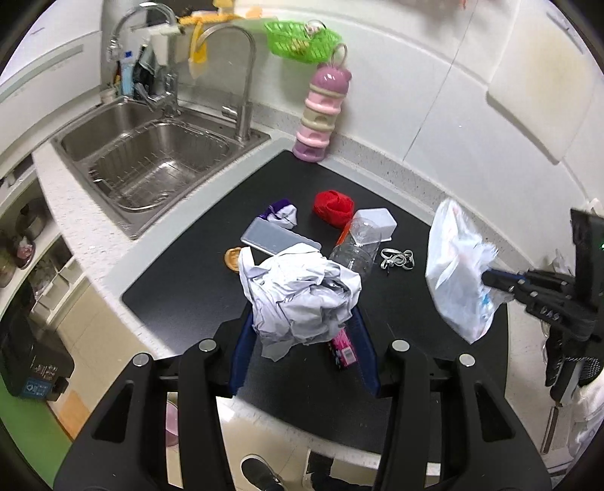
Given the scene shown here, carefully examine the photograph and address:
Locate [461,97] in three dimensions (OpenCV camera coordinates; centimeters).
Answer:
(32.2, -29.5, 31.1)

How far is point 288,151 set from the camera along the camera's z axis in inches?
19.89

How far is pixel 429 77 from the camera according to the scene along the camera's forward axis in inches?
12.62

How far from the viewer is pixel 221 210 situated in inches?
14.01

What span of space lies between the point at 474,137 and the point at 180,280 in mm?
595

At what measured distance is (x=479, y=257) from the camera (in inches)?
6.46

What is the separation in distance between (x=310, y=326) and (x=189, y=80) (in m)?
0.824

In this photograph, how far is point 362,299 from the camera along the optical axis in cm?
31.7

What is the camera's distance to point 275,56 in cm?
42.6

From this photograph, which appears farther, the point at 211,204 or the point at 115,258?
the point at 211,204

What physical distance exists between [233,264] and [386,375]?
25.9 centimetres

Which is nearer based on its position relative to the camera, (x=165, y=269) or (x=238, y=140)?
(x=165, y=269)

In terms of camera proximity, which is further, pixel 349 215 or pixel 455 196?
pixel 455 196

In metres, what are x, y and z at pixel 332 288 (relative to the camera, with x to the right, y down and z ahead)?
(0.015, 0.021, 0.110)

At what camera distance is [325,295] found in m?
0.105

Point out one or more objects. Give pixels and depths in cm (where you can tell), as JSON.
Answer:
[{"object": "flat grey lid", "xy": [278, 240], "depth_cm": 33.6}, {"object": "pink stacked container", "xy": [321, 117], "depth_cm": 41.1}, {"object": "small orange cap", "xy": [233, 258]}, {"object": "steel sink", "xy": [151, 159], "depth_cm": 54.8}, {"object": "grey cord", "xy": [396, 259]}, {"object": "clear plastic bottle", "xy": [357, 249]}]

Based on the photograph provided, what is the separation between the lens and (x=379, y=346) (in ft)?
0.250

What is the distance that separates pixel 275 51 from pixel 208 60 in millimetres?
307
